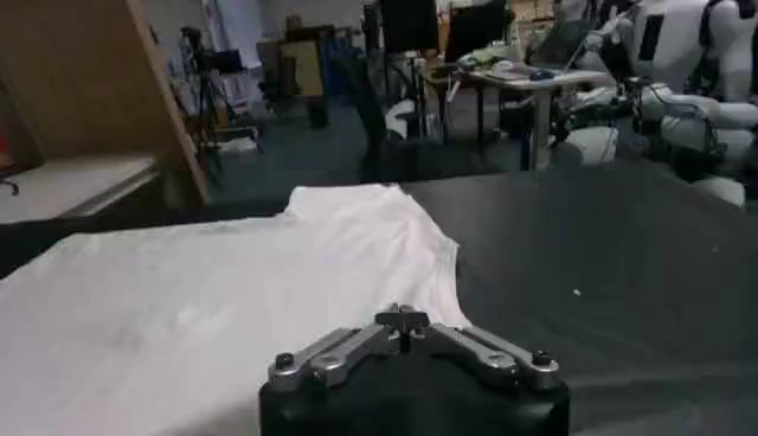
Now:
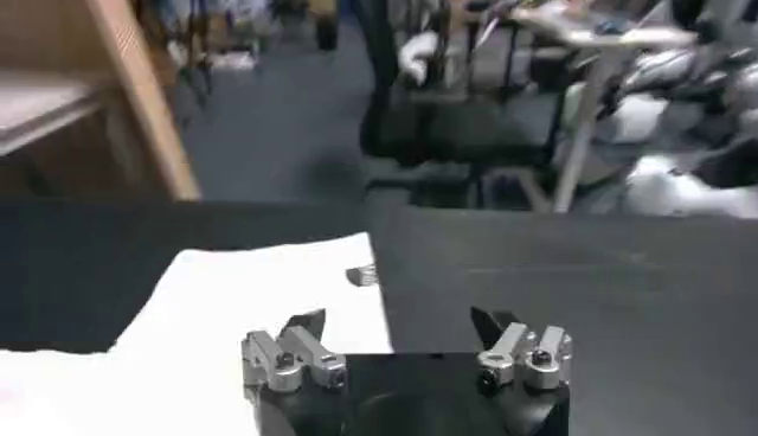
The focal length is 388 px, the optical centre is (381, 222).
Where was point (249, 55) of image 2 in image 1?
[250, 139]
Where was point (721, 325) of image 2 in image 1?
[570, 202]
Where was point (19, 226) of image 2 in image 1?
[159, 222]
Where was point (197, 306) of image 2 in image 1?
[284, 234]
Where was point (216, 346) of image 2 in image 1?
[301, 244]
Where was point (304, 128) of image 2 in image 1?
hidden
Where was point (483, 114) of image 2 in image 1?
[458, 153]
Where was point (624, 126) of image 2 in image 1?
[582, 153]
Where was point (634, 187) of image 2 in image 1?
hidden
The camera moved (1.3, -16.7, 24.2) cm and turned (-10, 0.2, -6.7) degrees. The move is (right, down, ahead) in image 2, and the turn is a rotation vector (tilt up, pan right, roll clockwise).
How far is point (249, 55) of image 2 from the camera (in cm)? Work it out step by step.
Match in image 1: (250, 139)
Lens distortion: small
With the camera's turn undone = (250, 139) rotated by (10, -0.2, 6.7) degrees = (256, 49)
Disparity in x = 256 - 249 = 7 px, too small to triangulate
Estimated depth: about 431.7 cm
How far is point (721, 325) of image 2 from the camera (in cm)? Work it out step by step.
Match in image 1: (570, 202)
Lens distortion: small
With the camera's turn undone = (570, 202) rotated by (10, -0.2, 6.7) degrees = (577, 156)
Disparity in y = 156 - 325 = -169 px
Pixels from centre = 156 - 222 = -66 px
Depth = (focal length * move down - pixels from centre * move ahead) / disparity = (388 * (-16.7) - (-66) * 24.2) / (-169) = (-6479.6 - (-1597.2)) / (-169) = -4882.4 / (-169) = 28.9 cm
